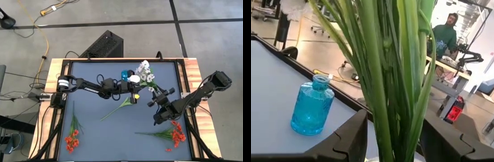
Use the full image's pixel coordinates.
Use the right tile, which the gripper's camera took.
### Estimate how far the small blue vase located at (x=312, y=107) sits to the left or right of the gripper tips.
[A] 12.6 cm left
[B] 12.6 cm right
A

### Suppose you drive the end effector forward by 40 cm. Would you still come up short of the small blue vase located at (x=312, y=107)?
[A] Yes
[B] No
B

